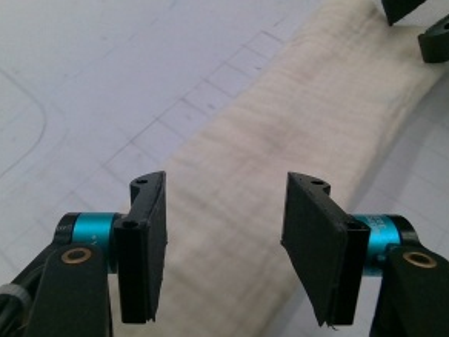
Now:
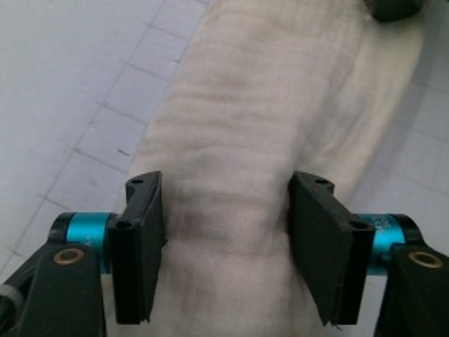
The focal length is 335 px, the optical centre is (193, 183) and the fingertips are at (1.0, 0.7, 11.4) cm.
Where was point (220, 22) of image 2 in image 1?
[302, 46]
